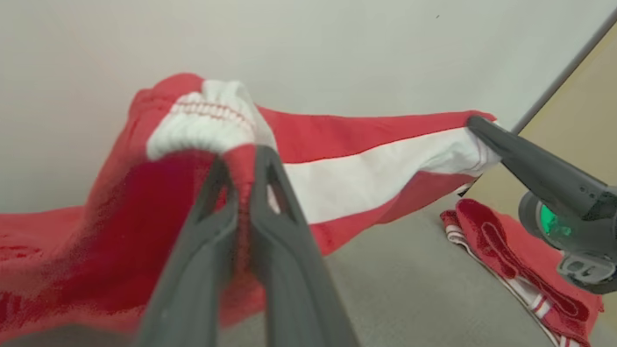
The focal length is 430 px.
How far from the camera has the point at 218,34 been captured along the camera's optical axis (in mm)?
394

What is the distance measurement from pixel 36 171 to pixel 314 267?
0.358m

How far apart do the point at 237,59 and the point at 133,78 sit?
11.8cm

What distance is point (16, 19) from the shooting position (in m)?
0.254

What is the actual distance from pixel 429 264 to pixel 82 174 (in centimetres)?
36.8

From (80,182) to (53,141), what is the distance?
0.062m

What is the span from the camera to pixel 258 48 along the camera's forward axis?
44.5 centimetres

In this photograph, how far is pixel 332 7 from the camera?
48.5cm

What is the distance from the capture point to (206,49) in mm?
394

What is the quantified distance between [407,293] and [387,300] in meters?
0.034

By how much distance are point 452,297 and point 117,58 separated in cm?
38.4

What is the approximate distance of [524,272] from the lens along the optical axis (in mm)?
508

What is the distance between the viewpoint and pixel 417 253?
0.487 meters

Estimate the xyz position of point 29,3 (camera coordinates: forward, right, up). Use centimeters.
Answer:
(25.4, -18.9, 11.7)

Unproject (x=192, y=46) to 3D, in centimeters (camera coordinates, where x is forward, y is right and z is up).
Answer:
(38.0, -10.8, 12.1)

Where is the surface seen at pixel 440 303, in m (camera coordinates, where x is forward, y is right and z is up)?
(0.422, 0.120, -0.119)

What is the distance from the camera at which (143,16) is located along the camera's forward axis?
0.324 metres

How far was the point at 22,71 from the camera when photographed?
27.7 cm
